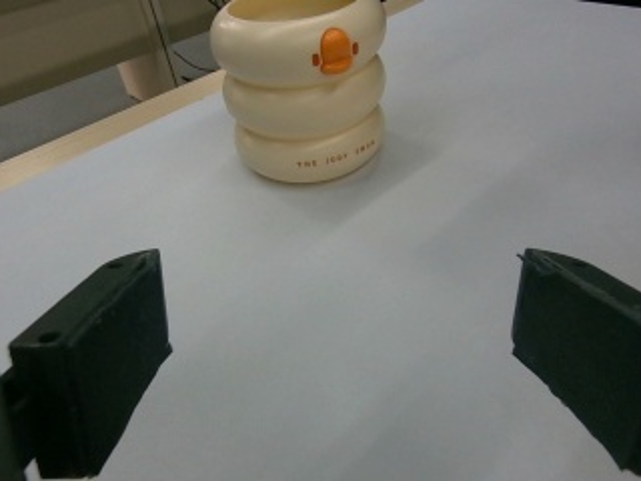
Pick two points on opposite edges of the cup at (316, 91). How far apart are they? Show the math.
Actual size ≈ 9.5 cm
Edge pixels: (223, 91), (381, 91)
Apparent size = 381 − 223 = 158 px
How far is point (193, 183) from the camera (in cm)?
30.2
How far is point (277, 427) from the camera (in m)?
0.17
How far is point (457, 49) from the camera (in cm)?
43.1
